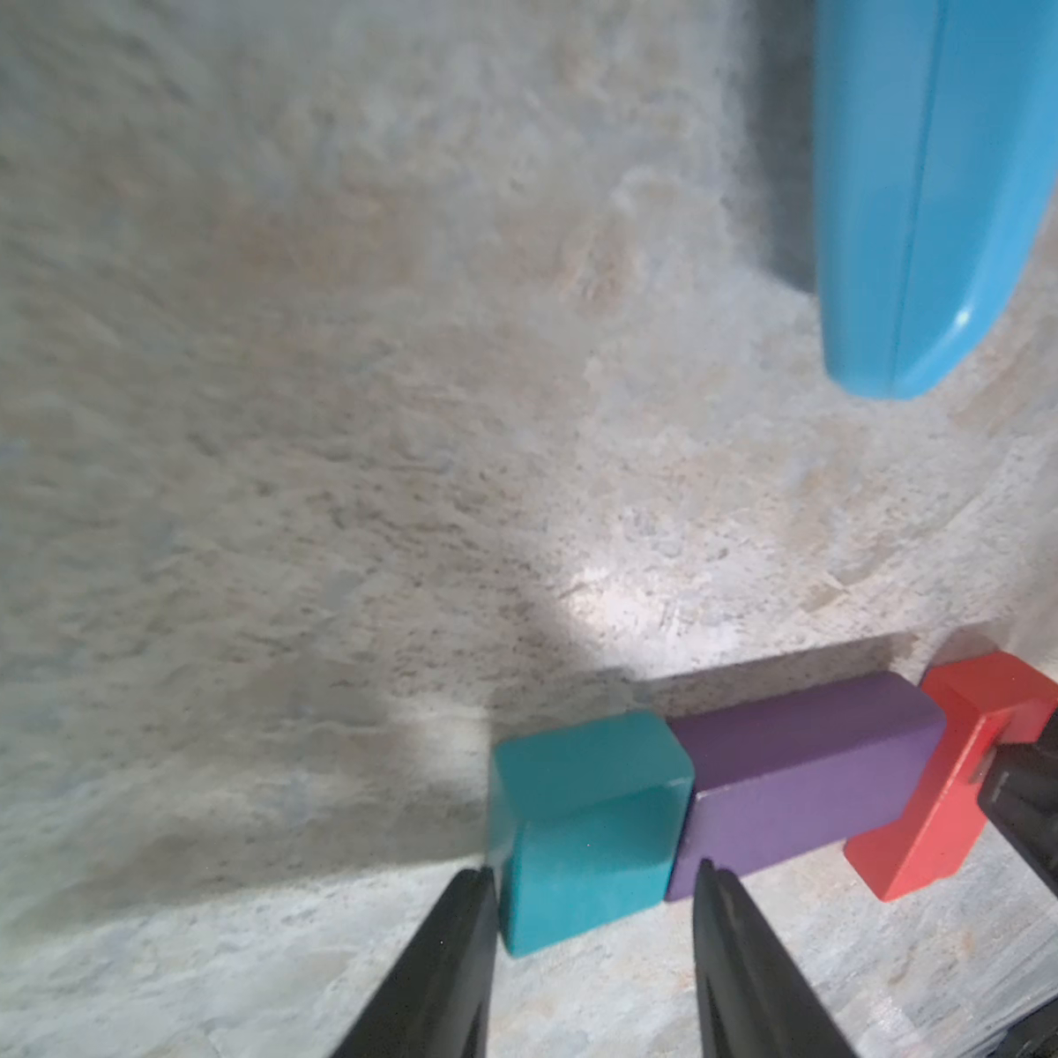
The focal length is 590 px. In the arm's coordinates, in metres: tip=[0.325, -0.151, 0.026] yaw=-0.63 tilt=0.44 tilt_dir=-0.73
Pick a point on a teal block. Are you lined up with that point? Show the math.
Teal block: at (586, 825)
Spot straight below the gripper: (601, 886)
Offset right in the image ≈ -0.003 m
Offset up in the image ≈ 0.015 m
Image right, in the arm's axes = (cos(yaw), sin(yaw)) = (cos(-0.63), sin(-0.63)) = (0.808, -0.589)
Image up, in the arm's axes = (-sin(yaw), cos(yaw)) = (0.589, 0.808)
Move = offset right * image right + offset up * image up = -0.003 * (0.808, -0.589) + 0.015 * (0.589, 0.808) = (0.006, 0.014) m
New position = tip + move = (0.325, -0.151) + (0.006, 0.014) = (0.331, -0.137) m
Length of the move = sqrt(0.006^2 + 0.014^2) = 0.015 m
Lined up (within 0.02 m)? 0.015 < 0.02, so yes
